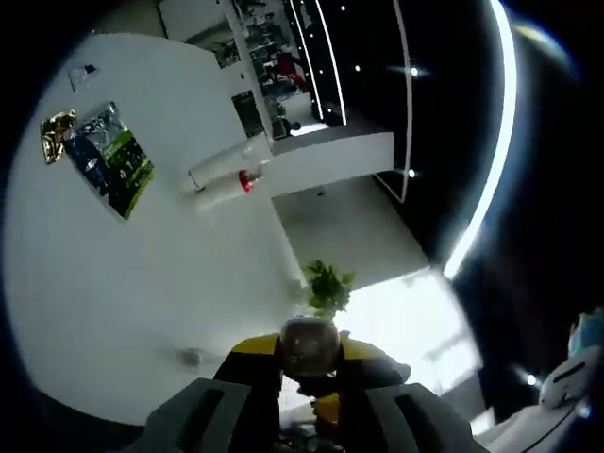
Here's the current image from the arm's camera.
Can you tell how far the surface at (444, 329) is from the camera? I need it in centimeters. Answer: Roughly 201.1cm.
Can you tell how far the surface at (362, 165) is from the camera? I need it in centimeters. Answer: Roughly 280.2cm.
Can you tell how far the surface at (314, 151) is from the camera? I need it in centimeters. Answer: Roughly 251.0cm.
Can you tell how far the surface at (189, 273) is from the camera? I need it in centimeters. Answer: Roughly 29.2cm.
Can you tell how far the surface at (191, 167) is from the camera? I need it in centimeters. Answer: Roughly 35.6cm.
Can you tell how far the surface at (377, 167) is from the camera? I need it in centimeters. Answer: Roughly 286.4cm.
